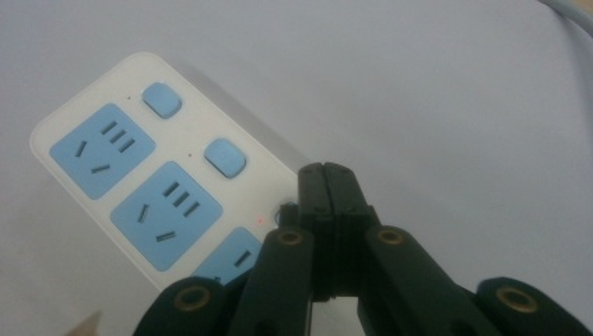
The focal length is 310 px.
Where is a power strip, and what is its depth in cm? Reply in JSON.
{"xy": [182, 186], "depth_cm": 12.8}
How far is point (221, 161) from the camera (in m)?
0.13
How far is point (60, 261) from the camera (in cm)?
14.4
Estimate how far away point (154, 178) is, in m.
0.13
